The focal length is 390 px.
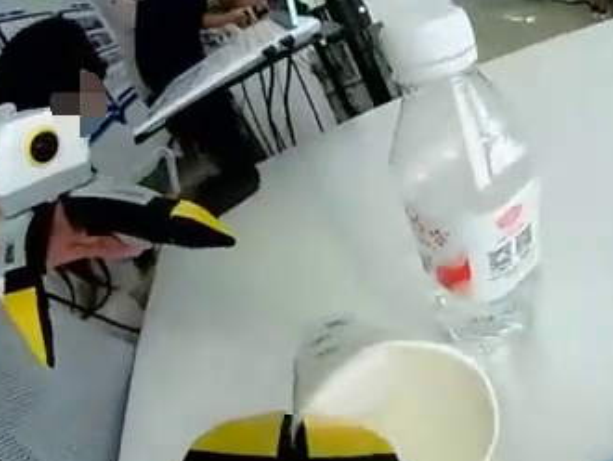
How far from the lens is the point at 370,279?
29.2 centimetres

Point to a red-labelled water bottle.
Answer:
[463,209]

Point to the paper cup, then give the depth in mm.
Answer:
(404, 408), 99 mm

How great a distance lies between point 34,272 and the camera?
0.19m

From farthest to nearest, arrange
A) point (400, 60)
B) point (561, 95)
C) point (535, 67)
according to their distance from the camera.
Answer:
point (535, 67)
point (561, 95)
point (400, 60)

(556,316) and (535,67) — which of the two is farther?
(535,67)

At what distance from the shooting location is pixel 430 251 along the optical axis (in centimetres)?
16.4

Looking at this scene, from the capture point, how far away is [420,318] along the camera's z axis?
0.24m

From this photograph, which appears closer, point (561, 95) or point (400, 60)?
point (400, 60)

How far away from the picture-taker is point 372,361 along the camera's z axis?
10.1 centimetres

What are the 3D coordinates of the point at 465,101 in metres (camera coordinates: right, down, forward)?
(0.054, -0.044, 0.119)

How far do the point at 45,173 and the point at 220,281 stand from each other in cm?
20.0

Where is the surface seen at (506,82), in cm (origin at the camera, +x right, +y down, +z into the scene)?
(26.1, -19.3, 43.8)

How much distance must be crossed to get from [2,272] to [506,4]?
4.50 metres

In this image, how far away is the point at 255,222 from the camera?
0.43m

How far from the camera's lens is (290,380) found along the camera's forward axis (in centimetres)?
25.1

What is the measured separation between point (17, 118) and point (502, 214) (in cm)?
28.4

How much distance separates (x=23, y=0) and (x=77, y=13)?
2.589 feet

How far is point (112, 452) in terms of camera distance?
10.53 inches
